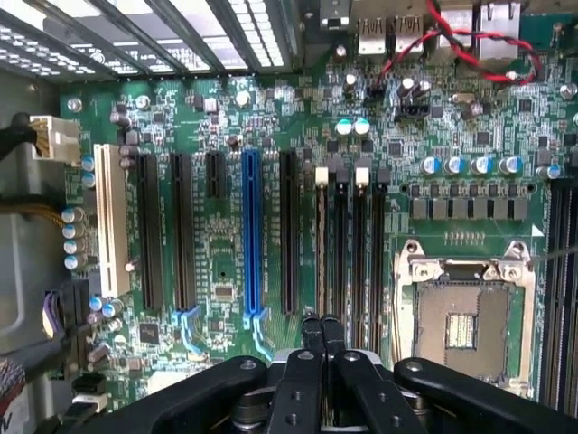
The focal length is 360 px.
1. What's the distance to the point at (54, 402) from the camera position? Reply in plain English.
In camera coordinates, the point at (54, 402) has a depth of 0.217 metres.
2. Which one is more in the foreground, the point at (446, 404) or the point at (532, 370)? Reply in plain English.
Of the point at (446, 404) and the point at (532, 370), the shallower in depth is the point at (446, 404).
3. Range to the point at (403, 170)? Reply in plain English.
From the lens, the point at (403, 170) is about 0.194 metres away.
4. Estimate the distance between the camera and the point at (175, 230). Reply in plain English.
The image puts the point at (175, 230) at a depth of 0.201 metres.
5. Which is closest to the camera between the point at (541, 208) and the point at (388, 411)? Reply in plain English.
The point at (541, 208) and the point at (388, 411) differ in depth, and the closer of them is the point at (388, 411).
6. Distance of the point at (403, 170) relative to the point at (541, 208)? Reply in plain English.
The direct distance between the point at (541, 208) and the point at (403, 170) works out to 0.076 metres.
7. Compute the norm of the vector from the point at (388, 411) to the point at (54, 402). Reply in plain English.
The distance separating the point at (388, 411) and the point at (54, 402) is roughly 0.228 metres.
